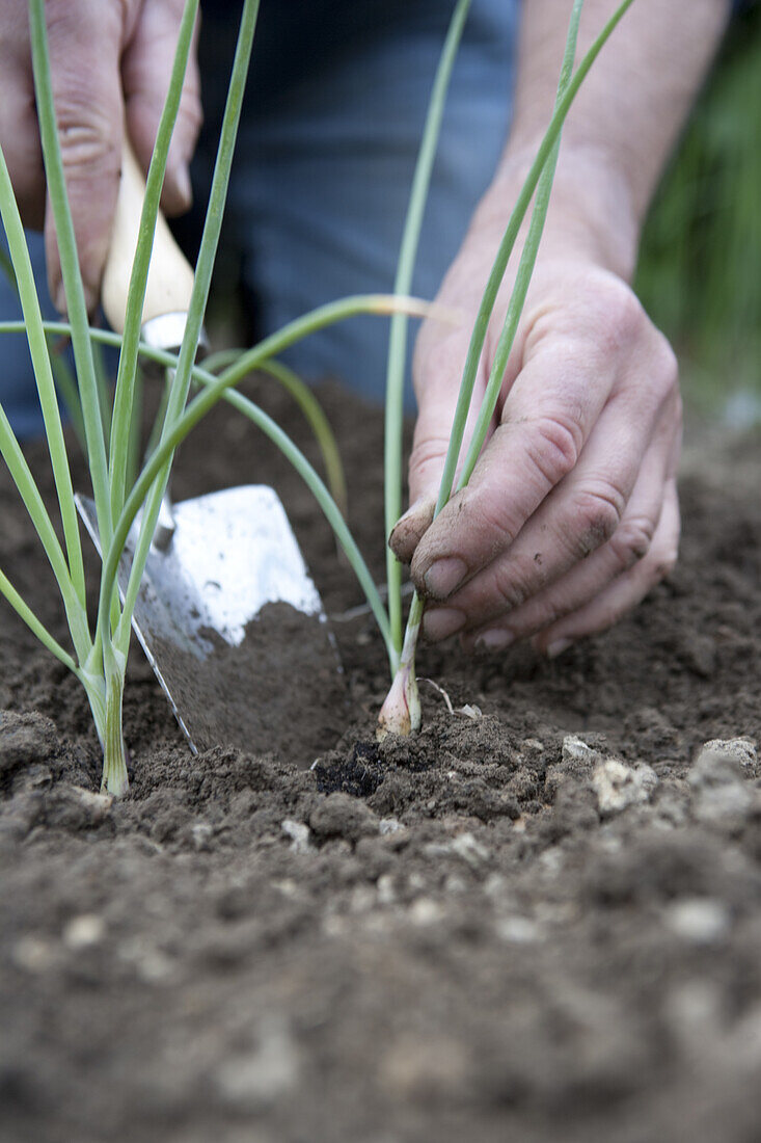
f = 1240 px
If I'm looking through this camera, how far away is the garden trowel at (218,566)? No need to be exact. roughly 0.44 metres
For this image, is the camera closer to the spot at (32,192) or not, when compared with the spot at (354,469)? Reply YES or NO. YES
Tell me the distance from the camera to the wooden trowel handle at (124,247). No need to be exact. roughly 0.41 metres
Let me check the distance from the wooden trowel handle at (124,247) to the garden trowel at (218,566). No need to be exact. roughly 0.11 metres
